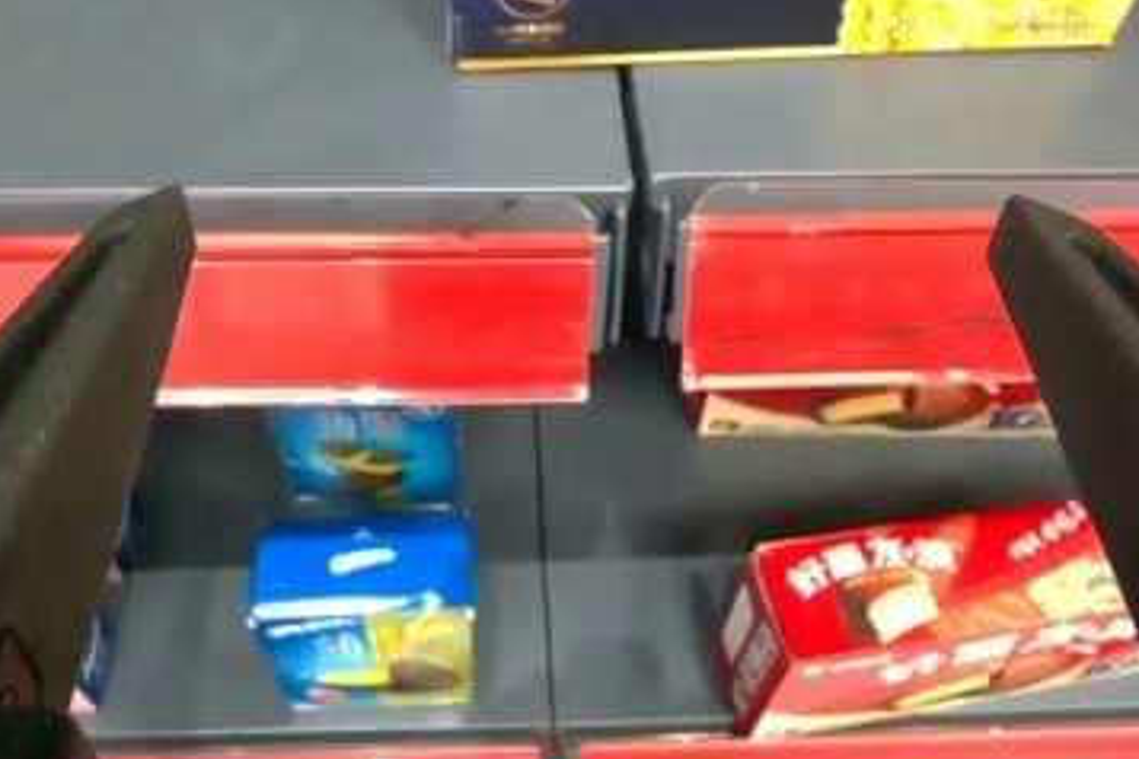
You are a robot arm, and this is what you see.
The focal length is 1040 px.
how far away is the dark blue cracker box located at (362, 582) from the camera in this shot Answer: Depth: 450mm.
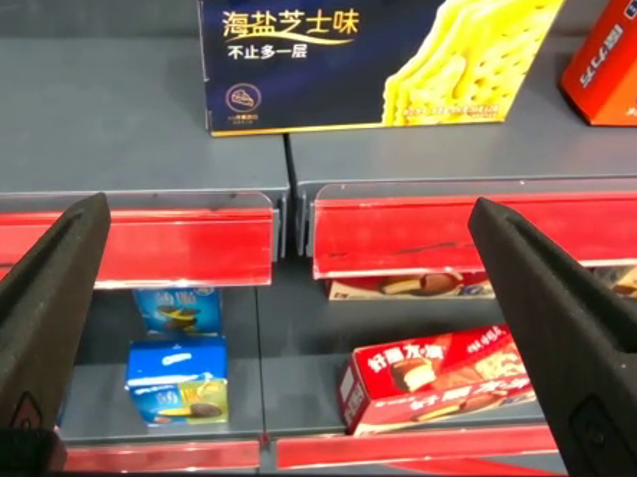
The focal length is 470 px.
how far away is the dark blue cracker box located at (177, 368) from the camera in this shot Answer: Depth: 451mm.
